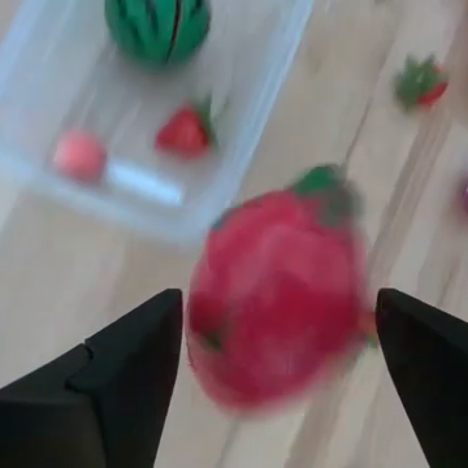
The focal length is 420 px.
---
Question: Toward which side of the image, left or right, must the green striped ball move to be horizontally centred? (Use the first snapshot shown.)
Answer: right

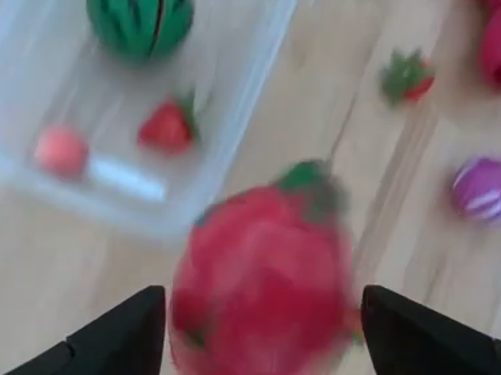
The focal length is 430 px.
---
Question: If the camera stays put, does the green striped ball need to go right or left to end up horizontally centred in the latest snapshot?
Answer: right

